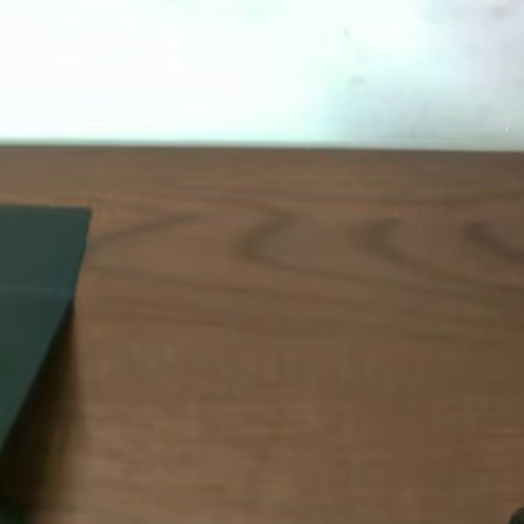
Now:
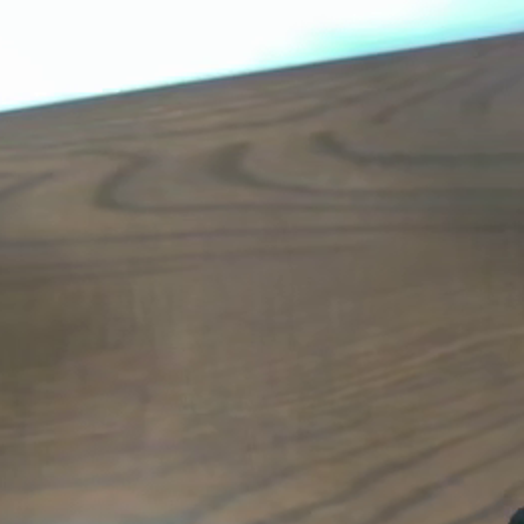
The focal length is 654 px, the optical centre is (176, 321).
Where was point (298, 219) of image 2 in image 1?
[441, 305]
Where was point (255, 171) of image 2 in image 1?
[402, 249]
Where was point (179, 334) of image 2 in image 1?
[307, 399]
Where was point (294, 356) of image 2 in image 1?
[422, 442]
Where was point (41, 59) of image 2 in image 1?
[204, 104]
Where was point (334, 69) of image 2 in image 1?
[493, 160]
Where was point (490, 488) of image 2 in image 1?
out of view
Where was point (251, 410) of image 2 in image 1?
[373, 490]
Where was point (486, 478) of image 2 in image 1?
out of view
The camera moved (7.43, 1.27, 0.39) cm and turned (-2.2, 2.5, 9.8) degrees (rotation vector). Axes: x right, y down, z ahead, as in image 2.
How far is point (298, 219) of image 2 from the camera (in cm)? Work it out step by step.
In image 1: (441, 305)
Lens distortion: small
Corrected for the turn = (441, 305) rotated by (2.2, -2.5, -9.8) degrees = (401, 239)
Shift in x = 401 - 298 = 103 px
Pixels from centre = 401 - 176 = 225 px
Depth = (focal length × move right - pixels from centre × move ahead) / shift = (654 × 7.43 - 225 × 0.39) / 103 = (4859.22 - 87.75) / 103 = 4771.47 / 103 = 46.3 cm
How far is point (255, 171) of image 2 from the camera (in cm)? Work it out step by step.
In image 1: (402, 249)
Lens distortion: small
Corrected for the turn = (402, 249) rotated by (2.2, -2.5, -9.8) degrees = (354, 190)
Shift in x = 354 - 255 = 99 px
Pixels from centre = 354 - 176 = 178 px
Depth = (focal length × move right - pixels from centre × move ahead) / shift = (654 × 7.43 - 178 × 0.39) / 99 = (4859.22 - 69.42) / 99 = 4789.8 / 99 = 48.4 cm
